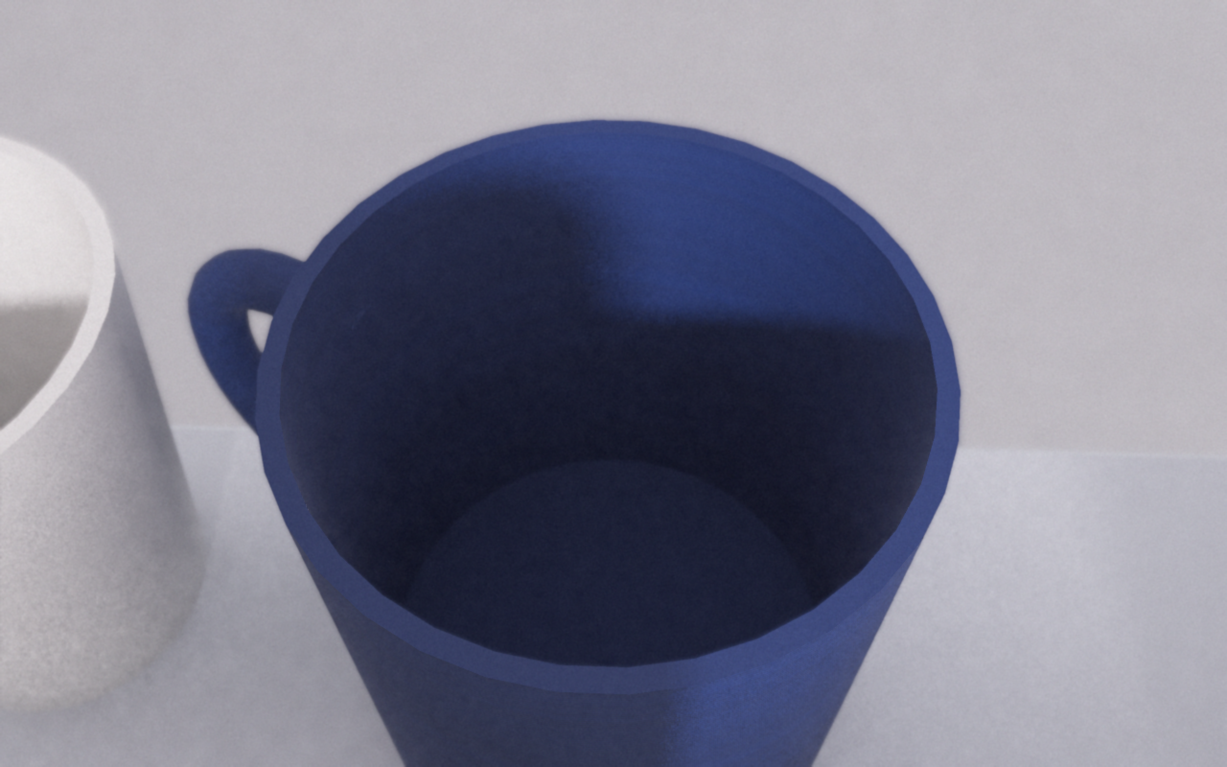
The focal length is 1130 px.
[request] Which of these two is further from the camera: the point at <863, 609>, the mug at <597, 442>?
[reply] The mug at <597, 442>.
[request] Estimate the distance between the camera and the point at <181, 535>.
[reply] 21.5 centimetres.
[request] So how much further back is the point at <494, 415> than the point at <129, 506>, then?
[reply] 3.5 centimetres.
